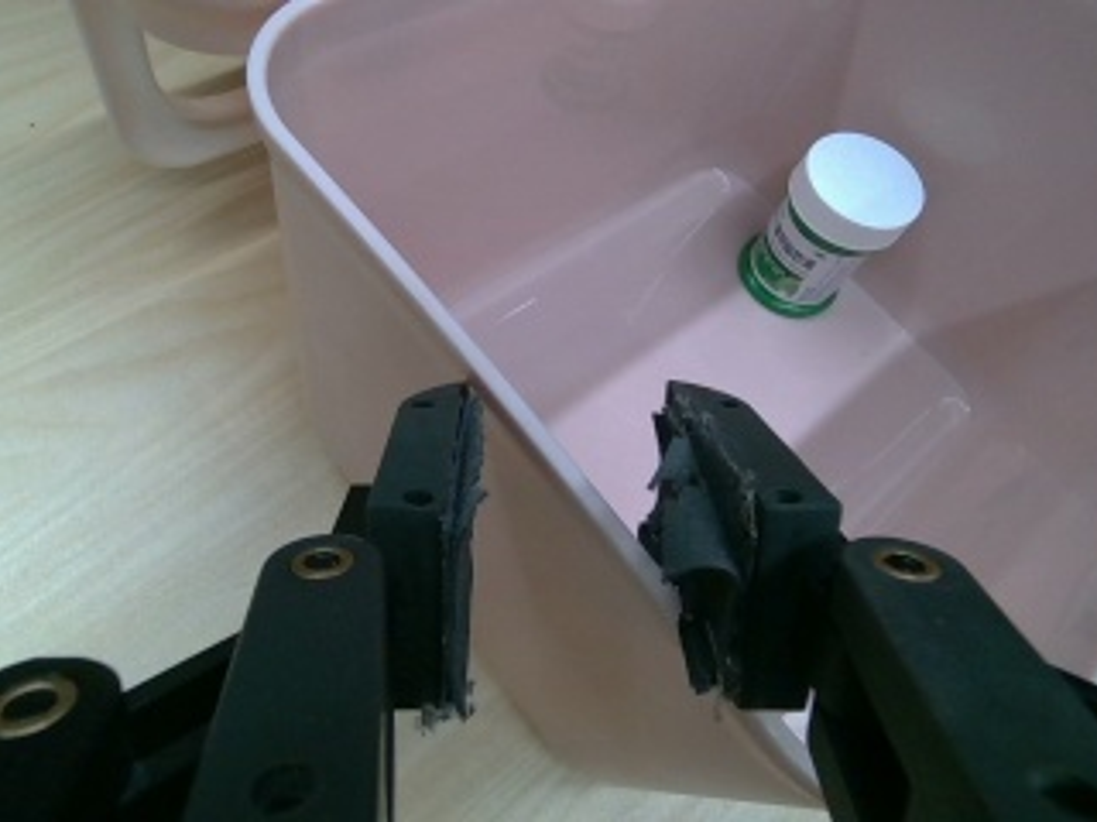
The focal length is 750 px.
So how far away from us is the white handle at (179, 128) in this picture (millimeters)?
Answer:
228 mm from the camera.
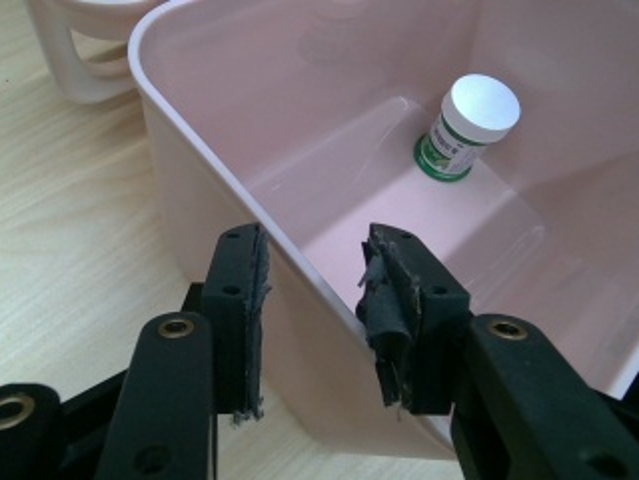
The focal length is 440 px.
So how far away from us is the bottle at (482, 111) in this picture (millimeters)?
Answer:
237 mm from the camera.
